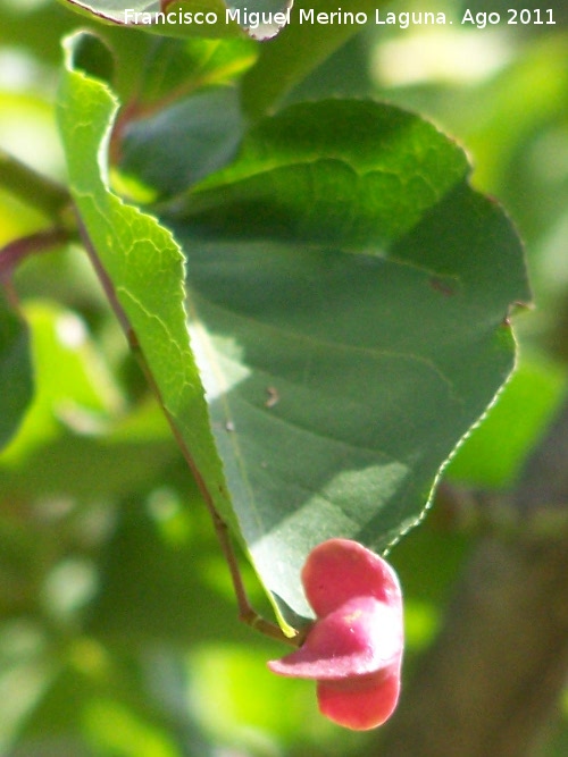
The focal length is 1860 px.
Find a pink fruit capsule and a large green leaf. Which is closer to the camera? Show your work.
Pink fruit capsule: at (350, 634), depth: about 12.7 cm
Large green leaf: at (310, 319), depth: about 16.6 cm
Depths: 12.7 < 16.6
Closer to the camera: pink fruit capsule
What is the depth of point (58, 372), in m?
0.21
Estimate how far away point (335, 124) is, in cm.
17.1
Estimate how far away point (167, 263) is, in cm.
13.7
